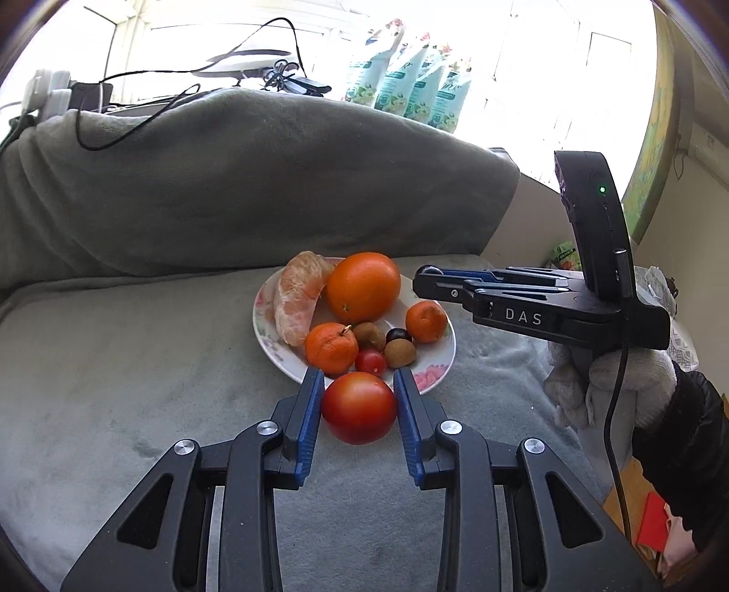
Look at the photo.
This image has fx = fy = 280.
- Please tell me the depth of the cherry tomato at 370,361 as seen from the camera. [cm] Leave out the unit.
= 21.3
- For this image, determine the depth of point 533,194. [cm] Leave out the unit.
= 47.0
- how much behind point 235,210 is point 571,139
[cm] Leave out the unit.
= 106.2
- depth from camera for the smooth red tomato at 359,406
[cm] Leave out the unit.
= 9.9
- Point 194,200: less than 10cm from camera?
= no
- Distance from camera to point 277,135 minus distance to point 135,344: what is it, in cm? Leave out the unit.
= 2.9
